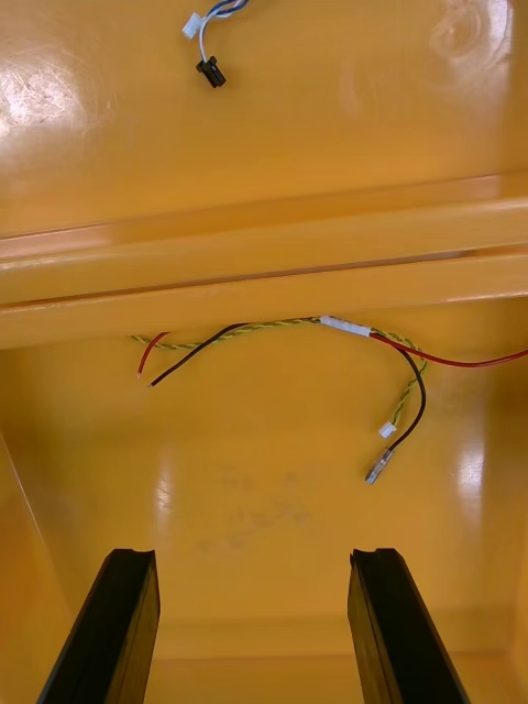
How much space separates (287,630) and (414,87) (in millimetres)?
326

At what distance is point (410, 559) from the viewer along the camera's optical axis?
0.27m

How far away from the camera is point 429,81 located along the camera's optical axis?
0.576 feet

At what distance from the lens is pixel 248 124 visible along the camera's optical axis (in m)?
0.18

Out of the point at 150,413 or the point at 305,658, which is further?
the point at 305,658

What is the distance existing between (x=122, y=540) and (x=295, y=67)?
0.898 feet

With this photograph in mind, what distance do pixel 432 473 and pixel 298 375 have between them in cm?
9.8

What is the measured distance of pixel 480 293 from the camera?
0.14m

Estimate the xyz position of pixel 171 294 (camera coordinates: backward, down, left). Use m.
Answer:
(-0.148, -0.020, 0.028)

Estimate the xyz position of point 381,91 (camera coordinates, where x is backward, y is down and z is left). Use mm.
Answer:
(-178, -107, -52)

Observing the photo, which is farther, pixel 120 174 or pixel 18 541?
pixel 18 541

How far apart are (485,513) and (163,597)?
213mm

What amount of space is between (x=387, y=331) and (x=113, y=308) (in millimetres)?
131

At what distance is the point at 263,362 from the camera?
22.5 centimetres

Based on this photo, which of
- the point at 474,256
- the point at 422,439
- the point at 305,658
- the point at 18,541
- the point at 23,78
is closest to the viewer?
the point at 474,256

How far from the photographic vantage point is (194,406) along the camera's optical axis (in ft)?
0.77

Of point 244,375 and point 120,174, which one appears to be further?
point 244,375

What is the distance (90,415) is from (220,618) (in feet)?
0.56

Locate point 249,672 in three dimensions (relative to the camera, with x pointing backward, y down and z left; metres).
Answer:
(-0.304, 0.227, 0.004)

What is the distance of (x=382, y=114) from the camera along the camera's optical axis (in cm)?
18.1

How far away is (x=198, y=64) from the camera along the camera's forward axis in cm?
17.3

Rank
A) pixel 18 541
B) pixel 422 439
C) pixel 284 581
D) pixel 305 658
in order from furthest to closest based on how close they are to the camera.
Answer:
pixel 305 658
pixel 284 581
pixel 18 541
pixel 422 439

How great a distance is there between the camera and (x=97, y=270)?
147mm
